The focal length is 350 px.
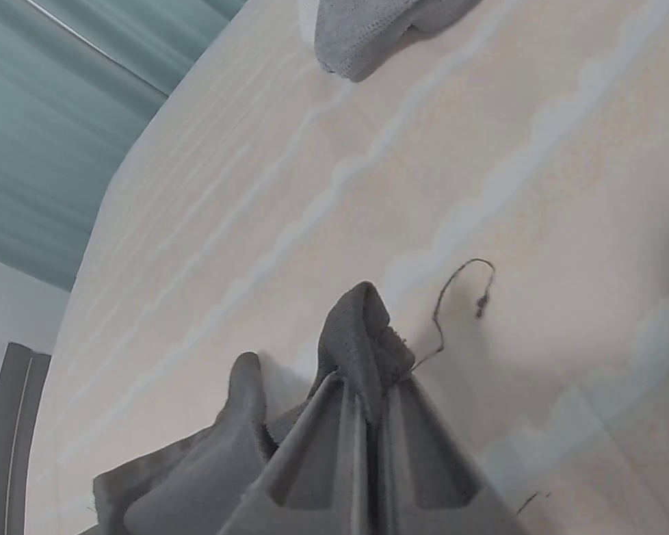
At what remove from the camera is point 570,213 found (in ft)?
0.331

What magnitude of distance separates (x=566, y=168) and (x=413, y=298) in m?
0.074

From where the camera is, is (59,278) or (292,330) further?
(59,278)

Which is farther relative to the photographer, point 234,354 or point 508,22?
point 234,354

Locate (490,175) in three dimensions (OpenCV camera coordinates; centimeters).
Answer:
(6.1, -3.4, 12.7)

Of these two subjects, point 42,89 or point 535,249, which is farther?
point 42,89

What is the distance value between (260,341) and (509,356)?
130mm

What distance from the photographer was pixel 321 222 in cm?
19.2

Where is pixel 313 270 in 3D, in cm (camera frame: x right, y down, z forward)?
(-1.1, 0.2, 18.3)

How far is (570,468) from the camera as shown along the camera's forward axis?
3.20 inches

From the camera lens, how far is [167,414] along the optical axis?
241 mm

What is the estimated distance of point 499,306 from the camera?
0.363 feet

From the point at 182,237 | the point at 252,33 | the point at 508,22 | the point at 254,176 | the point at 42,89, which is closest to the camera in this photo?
the point at 508,22

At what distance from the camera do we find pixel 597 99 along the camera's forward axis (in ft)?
0.329

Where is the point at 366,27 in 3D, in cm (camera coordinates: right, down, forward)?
(1.7, -13.9, 17.5)

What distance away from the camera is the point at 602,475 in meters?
0.075

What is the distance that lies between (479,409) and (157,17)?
58.54 inches

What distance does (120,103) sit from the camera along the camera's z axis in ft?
4.288

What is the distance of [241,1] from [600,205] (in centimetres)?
138.6

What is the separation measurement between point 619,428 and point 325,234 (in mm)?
150

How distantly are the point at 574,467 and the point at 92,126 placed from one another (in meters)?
1.865

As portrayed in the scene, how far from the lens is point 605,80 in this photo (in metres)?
0.099

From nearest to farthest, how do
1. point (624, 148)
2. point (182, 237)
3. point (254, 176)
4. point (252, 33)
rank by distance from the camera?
point (624, 148)
point (254, 176)
point (182, 237)
point (252, 33)
